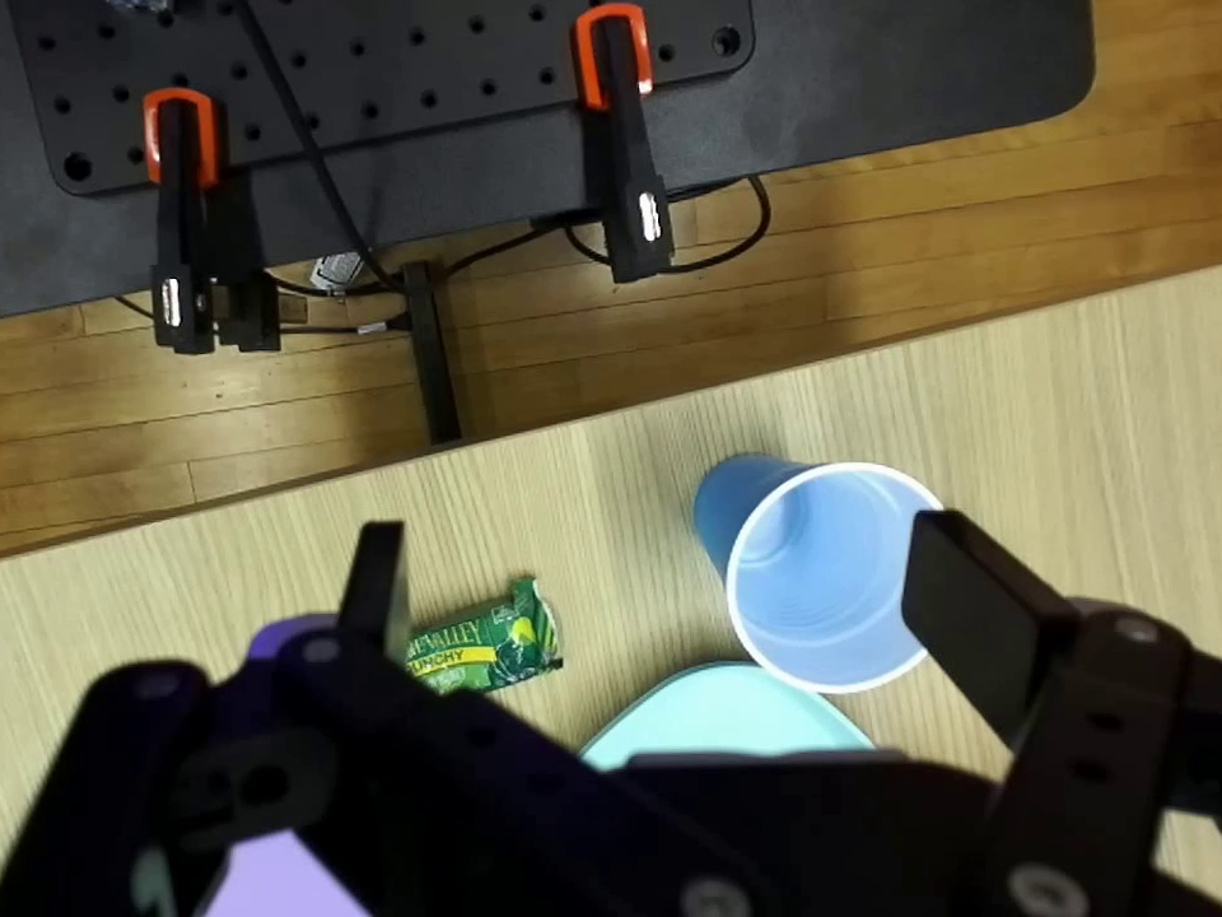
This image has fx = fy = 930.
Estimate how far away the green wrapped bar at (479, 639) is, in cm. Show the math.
Physical size ≈ 4.2 cm
Endpoints: (465, 613), (505, 686)
Size in pixels = √((505 − 465)² + (686 − 613)²) = 83 px
Distance = focal length × physical size ÷ size in pixels = 930 × 4.2 ÷ 83 = 47.1 cm
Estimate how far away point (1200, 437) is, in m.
0.470
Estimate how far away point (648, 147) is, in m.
0.377
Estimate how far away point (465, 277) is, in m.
1.209
